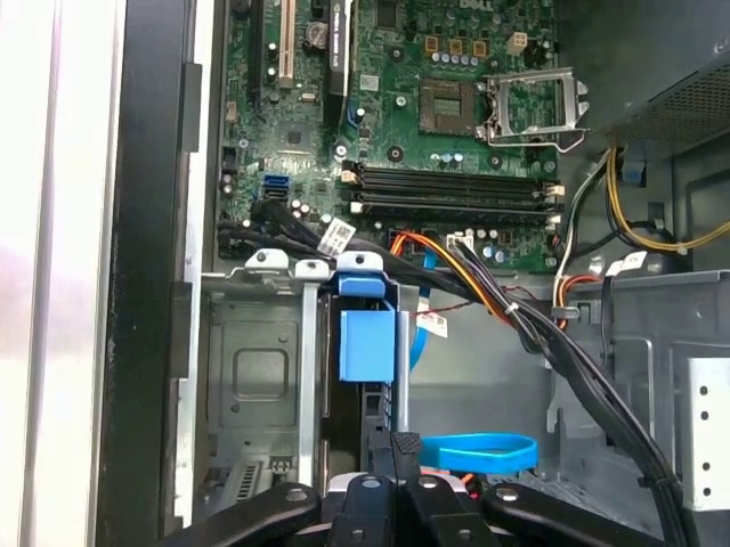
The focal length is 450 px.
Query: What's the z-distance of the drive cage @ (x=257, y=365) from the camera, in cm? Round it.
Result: Around 31 cm
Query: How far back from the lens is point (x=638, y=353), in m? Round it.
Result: Around 0.26 m
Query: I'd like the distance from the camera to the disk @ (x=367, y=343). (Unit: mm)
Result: Around 168 mm
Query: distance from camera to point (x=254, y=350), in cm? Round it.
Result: Around 31 cm
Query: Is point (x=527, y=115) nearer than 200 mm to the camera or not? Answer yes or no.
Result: No
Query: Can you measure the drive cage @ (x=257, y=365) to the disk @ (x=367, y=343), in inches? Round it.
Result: Around 7 in
